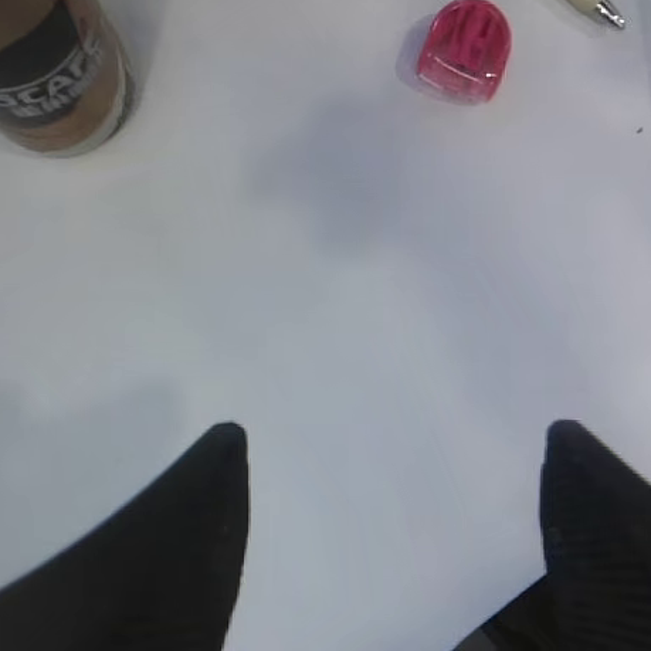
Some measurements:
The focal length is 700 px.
[request] How far in front of the tool tip does the pink pencil sharpener sit along the tool axis, ignoring sideways offset, in millimetres? Use a full sentence.
[reply] Along the tool axis, the pink pencil sharpener sits beyond the tool tip by 214 millimetres.
[request] how far r the fingers from the bottle
(in millimetres) Use a full sentence.
[reply] The bottle sits 178 millimetres from the gripper's fingertips.
[request] In which direction and by how much should the end effector translate sideways to align with the pink pencil sharpener, in millimetres? Use a full sentence.
[reply] Measured left/right from the fingertips, the pink pencil sharpener sits 31 millimetres right.
[request] What vertical correction in the tool frame aligns the tool tip with the pink pencil sharpener, in millimetres? Use a full sentence.
[reply] Seen from the wrist camera, the pink pencil sharpener sits off the gripper axis vertically, at 60 millimetres up.
